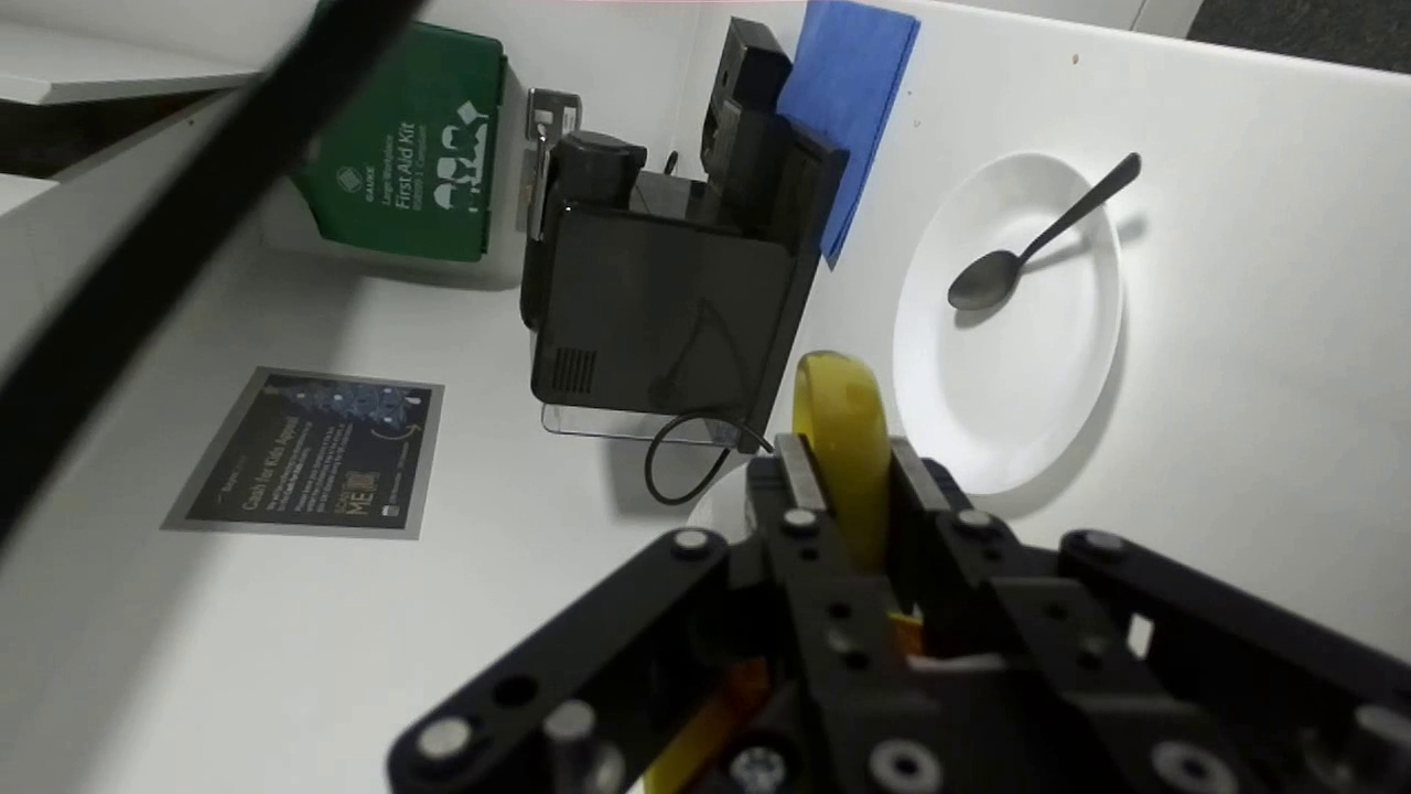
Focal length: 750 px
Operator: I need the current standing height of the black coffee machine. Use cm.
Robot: 23.8 centimetres
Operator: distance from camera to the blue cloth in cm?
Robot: 65.2 centimetres
